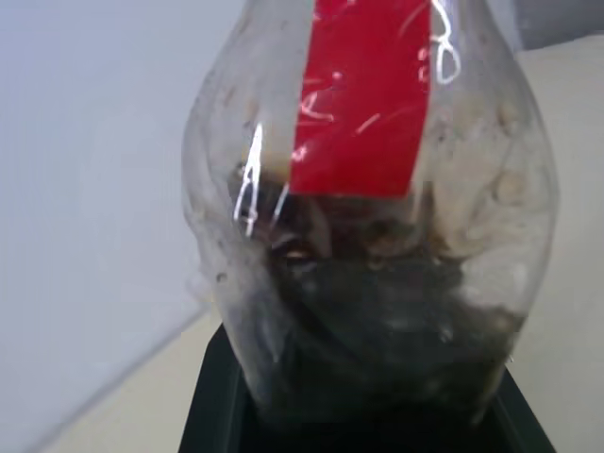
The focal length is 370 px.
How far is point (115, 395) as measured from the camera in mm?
469

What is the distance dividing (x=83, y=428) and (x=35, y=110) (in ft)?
1.237

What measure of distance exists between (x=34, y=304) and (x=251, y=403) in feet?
1.495

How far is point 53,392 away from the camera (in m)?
0.435

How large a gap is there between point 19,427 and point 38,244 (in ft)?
0.703

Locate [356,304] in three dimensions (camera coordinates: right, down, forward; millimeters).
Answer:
(15, 20, 97)

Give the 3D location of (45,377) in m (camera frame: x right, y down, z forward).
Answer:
(-0.296, 0.173, 0.429)

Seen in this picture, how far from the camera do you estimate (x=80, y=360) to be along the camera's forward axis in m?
0.444

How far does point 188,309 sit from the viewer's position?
0.495 metres

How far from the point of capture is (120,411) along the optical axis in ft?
1.466

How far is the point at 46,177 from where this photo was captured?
40.0 centimetres

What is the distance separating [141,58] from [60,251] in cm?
23.8

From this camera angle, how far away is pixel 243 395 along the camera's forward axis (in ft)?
0.212

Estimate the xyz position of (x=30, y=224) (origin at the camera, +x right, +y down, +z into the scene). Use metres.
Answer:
(-0.291, -0.005, 0.399)

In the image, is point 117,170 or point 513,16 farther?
point 513,16

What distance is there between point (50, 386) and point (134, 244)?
0.190 metres

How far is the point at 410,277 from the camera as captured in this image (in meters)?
0.142

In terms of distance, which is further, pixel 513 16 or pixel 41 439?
pixel 513 16

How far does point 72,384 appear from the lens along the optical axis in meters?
0.443

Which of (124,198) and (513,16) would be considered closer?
(124,198)
